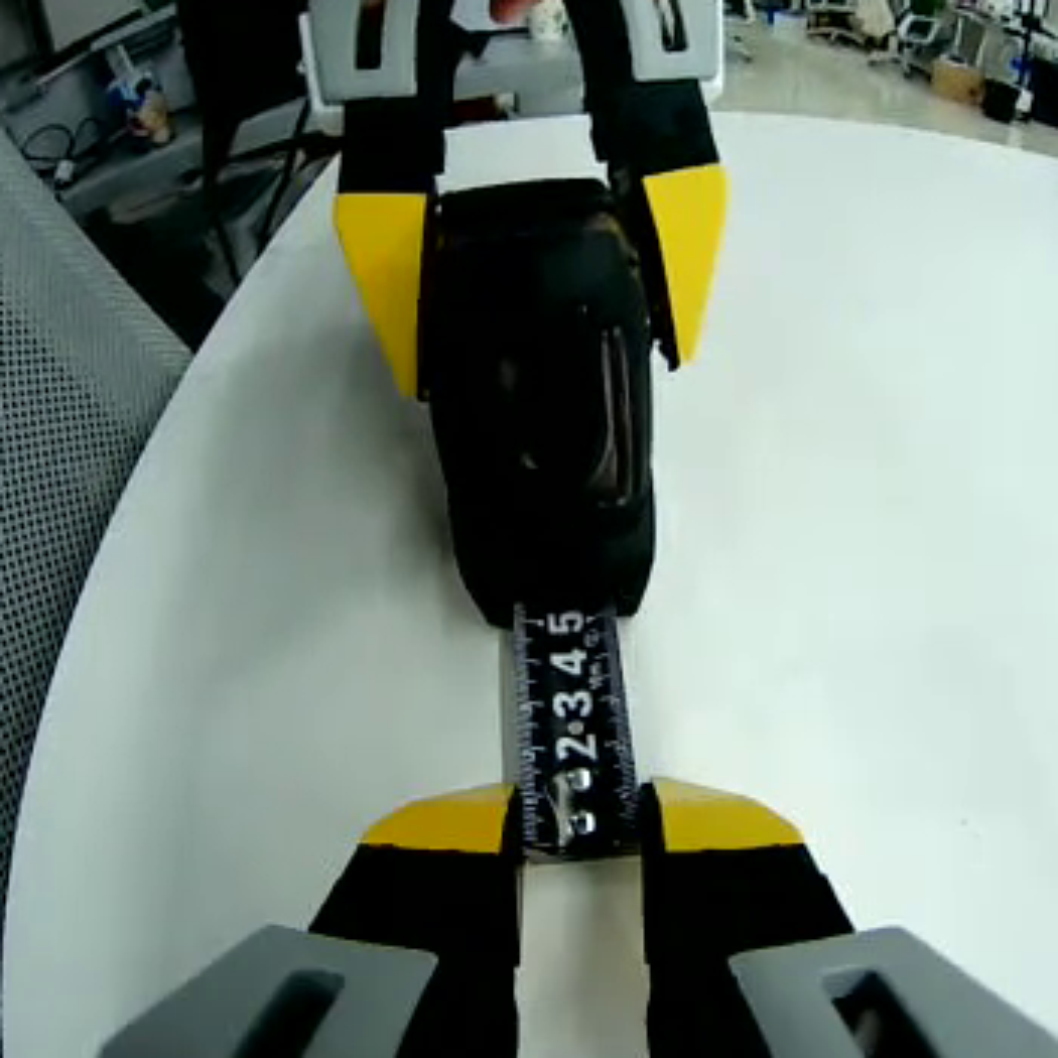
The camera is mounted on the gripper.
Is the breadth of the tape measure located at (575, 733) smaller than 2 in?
yes
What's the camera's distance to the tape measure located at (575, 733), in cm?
Roughly 12.5 cm.
